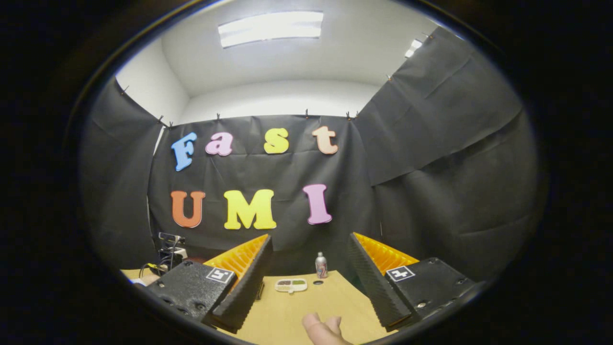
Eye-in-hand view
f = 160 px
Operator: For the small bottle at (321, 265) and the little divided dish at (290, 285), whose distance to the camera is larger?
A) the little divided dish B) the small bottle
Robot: B
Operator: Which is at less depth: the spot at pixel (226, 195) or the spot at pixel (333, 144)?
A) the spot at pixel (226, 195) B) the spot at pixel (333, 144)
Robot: A
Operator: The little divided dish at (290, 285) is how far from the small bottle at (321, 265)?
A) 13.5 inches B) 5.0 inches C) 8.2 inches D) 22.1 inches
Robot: C
